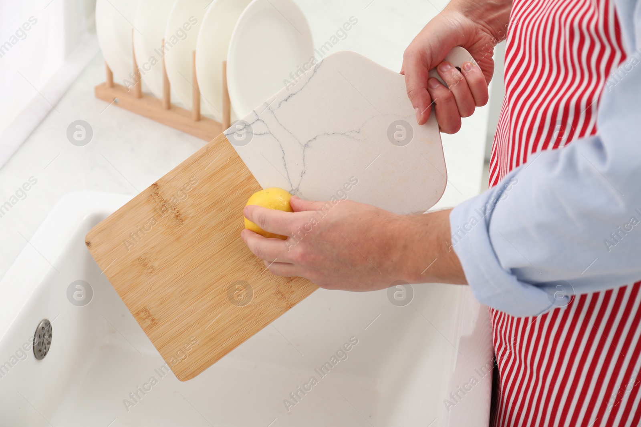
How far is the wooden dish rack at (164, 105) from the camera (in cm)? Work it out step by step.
Edges: (105, 63), (230, 111)
Physical size ≈ 33.4 cm
Apparent size = sqrt((230 - 105)^2 + (111 - 63)^2) = 134 px
Focal length ≈ 480 px
Distance from the camera = focal length * physical size / apparent size = 480 * 33.4 / 134 = 119.6 cm
